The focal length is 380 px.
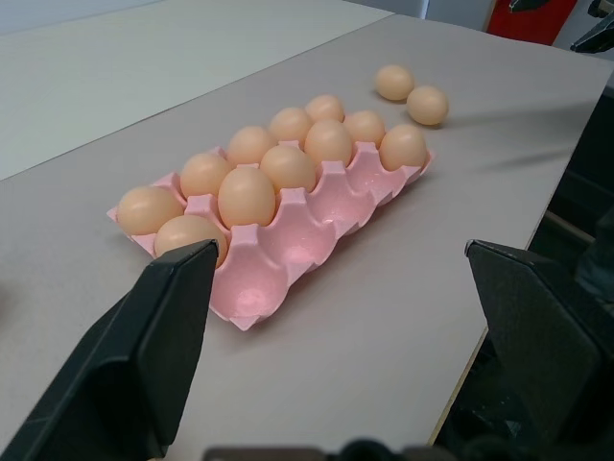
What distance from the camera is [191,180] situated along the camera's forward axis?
0.257m

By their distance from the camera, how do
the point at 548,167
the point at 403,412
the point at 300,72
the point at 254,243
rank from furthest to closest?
the point at 300,72, the point at 548,167, the point at 254,243, the point at 403,412

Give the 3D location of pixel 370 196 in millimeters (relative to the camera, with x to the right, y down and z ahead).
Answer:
(44, -25, 262)

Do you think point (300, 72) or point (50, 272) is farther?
point (300, 72)

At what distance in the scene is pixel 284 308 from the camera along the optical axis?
23.1cm

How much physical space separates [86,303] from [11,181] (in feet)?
0.531

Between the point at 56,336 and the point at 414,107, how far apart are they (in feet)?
1.195

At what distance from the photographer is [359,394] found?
0.639ft

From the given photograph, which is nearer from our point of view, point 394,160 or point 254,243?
point 254,243

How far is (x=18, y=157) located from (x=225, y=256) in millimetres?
245

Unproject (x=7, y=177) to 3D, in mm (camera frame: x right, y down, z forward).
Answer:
(-249, -46, 310)

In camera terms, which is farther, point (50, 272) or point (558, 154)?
point (558, 154)

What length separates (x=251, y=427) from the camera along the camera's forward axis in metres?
0.180

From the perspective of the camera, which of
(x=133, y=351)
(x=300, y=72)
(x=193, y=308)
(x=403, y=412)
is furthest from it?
(x=300, y=72)

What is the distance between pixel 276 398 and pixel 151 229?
0.406 ft

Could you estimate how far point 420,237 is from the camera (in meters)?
0.282

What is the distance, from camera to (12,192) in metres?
0.297

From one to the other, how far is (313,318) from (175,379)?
0.518 feet

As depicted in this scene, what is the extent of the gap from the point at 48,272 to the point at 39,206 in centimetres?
7.4

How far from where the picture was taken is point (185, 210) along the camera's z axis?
245mm

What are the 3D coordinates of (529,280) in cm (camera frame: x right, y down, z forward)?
(4.5, 1.0, 7.7)

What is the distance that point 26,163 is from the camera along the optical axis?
12.77 inches

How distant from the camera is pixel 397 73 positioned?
0.423 metres
